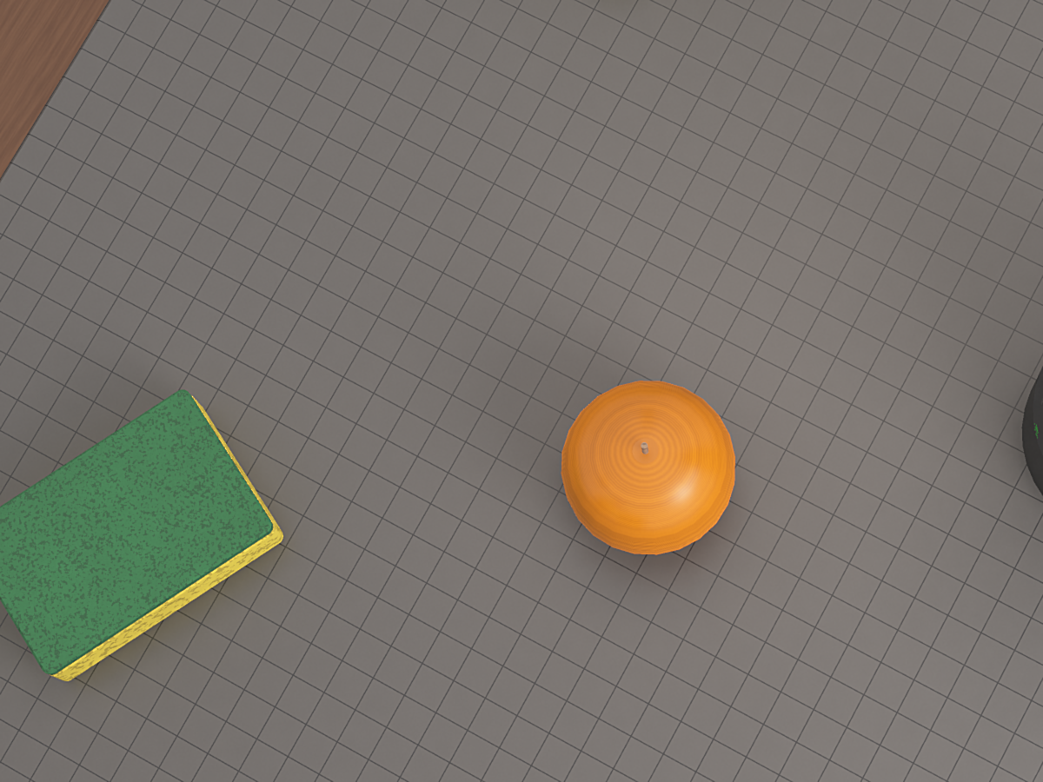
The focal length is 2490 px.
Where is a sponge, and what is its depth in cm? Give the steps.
Location: (127, 536)
Endpoints: (71, 460), (171, 613)
Span in pixels = √((171 − 71)² + (613 − 460)²) = 183 px
Real span ≈ 7.3 cm
Depth = focal length × real span ÷ span in pixels = 2490 × 7.3 ÷ 183 = 99.3 cm
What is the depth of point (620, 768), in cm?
97.9
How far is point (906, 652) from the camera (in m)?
0.980
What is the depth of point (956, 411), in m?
1.000
